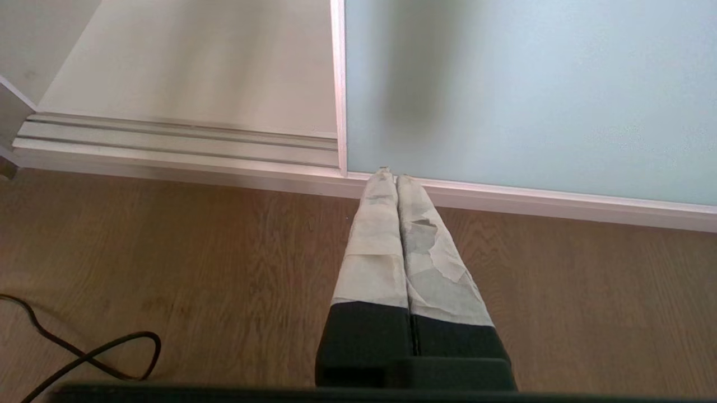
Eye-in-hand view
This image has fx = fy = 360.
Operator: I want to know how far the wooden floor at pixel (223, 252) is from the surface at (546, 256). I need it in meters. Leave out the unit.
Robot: 0.665
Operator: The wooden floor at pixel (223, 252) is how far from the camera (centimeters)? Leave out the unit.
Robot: 72.2
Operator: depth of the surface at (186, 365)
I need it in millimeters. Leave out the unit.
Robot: 633
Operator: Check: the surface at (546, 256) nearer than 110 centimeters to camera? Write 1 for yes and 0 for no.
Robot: 1
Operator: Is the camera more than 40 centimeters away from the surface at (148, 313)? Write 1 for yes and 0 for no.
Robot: 1
